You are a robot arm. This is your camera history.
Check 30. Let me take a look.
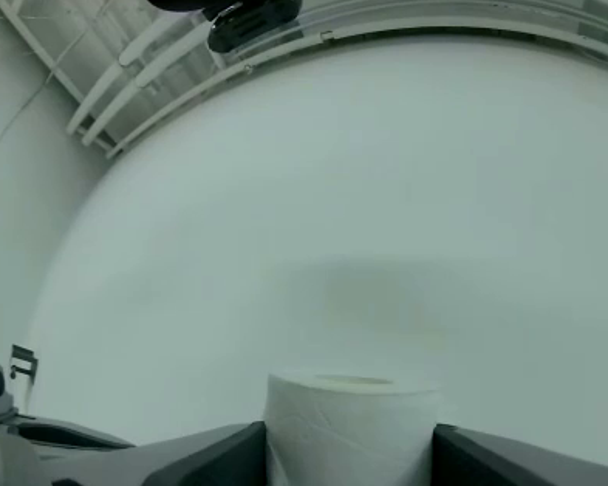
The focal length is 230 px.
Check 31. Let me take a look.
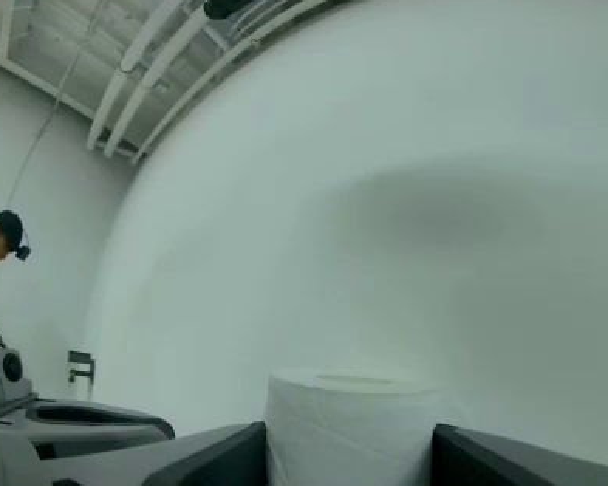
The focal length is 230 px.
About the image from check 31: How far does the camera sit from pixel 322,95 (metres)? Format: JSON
{"estimate_m": 0.389}
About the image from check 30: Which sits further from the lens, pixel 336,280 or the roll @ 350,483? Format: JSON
{"estimate": "pixel 336,280"}
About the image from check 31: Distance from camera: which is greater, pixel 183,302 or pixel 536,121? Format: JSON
{"estimate": "pixel 183,302"}
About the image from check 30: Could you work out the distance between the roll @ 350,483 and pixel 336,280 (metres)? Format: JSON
{"estimate_m": 0.192}
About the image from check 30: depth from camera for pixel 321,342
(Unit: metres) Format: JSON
{"estimate_m": 0.206}
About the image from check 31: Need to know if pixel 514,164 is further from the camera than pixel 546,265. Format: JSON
{"estimate": true}
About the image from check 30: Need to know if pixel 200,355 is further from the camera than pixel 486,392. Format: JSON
{"estimate": true}
